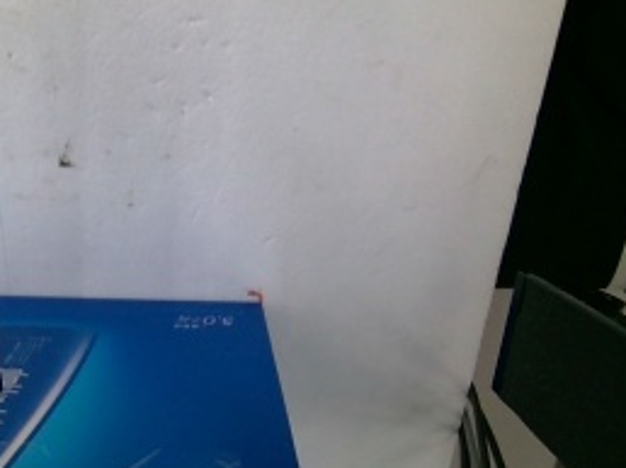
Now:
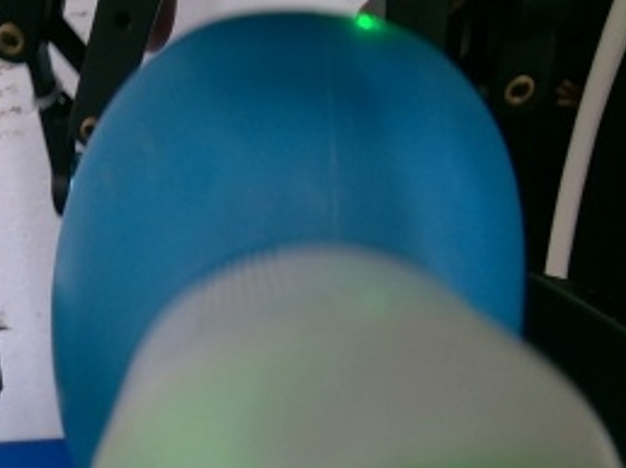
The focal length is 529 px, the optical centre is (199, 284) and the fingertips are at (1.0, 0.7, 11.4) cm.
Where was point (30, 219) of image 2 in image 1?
[113, 35]
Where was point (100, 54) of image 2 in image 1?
out of view
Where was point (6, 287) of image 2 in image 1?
[76, 115]
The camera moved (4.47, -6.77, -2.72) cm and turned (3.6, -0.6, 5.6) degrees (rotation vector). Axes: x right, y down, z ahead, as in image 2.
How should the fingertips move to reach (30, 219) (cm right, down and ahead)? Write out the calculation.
Same point in image 1: (113, 35)
Lens distortion: small
Corrected for the turn = (113, 35) rotated by (-3.6, 0.6, -5.6) degrees = (99, 84)
Disparity in y = 84 − 219 = -135 px
Pixels from centre = 84 − 284 = -200 px
Depth = (focal length × move down − pixels from centre × move ahead) ÷ disparity = (529 × (-6.77) − (-200) × (-2.72)) ÷ (-135) = (-3581.33 − 544) ÷ (-135) = -4125.33 ÷ (-135) = 30.6 cm
Right of the camera = (x − centre x) × depth ÷ focal length = (30 − 199) × 30.6 ÷ 529 = -9.8 cm
Down from the camera = (y − centre y) × depth ÷ focal length = (219 − 284) × 30.6 ÷ 529 = -3.8 cm
Offset = (right, down, depth) − fingertips = (-9.8, -3.8, 30.6) − (1.0, 0.7, 11.4) = (-10.8, -4.5, 19.2) cm
Between the fingers? no
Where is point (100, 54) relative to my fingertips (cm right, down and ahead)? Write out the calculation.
Same point in image 1: out of view, so can't triangulate
Estimated depth ≈ 14.4 cm
Right of the camera = (x − centre x) × depth ÷ focal length = (100 − 199) × 14.4 ÷ 529 = -2.7 cm
Down from the camera = (y − centre y) × depth ÷ focal length = (54 − 284) × 14.4 ÷ 529 = -6.3 cm
Offset = (right, down, depth) − fingertips = (-2.7, -6.3, 14.4) − (1.0, 0.7, 11.4) = (-3.7, -7.0, 3.0) cm
Between the fingers? no
